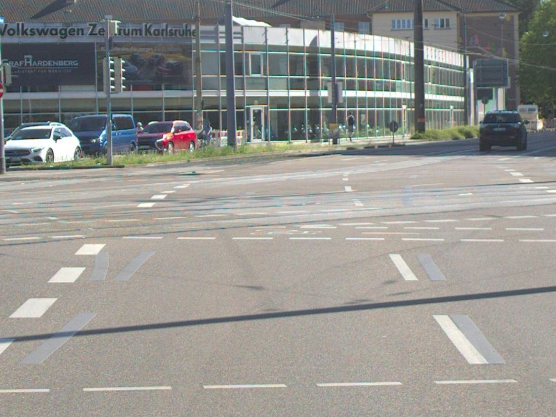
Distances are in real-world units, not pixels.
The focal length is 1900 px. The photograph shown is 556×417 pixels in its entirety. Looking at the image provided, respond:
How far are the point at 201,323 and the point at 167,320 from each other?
318mm

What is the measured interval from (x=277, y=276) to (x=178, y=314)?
355 cm

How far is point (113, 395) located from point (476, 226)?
14.9 m

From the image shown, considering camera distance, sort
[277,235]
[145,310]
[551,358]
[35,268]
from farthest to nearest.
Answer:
[277,235] > [35,268] > [145,310] > [551,358]

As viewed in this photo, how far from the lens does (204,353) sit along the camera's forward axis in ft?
42.6

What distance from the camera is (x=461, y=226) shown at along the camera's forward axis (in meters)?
25.2

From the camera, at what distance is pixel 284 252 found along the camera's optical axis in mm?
21301

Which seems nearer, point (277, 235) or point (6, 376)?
point (6, 376)

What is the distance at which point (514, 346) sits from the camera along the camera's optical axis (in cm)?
1361

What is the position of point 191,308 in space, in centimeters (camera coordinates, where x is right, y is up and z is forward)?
(-72, -83, 1590)

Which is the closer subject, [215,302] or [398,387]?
[398,387]

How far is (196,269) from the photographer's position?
1944 cm

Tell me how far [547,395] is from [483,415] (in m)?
0.79

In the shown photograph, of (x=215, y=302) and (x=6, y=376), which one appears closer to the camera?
(x=6, y=376)

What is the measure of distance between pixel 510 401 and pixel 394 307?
5160 mm

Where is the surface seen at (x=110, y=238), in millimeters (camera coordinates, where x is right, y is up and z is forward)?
(-2059, -363, 23324)

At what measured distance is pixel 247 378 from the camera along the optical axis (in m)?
11.8

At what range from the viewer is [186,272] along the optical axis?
62.5 ft

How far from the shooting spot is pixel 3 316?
15422mm

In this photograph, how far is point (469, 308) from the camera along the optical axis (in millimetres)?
15926

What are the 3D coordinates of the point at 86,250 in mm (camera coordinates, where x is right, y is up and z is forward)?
(-2182, -477, 21572)

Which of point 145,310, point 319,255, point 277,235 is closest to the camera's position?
point 145,310

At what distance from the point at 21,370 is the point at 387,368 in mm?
2343
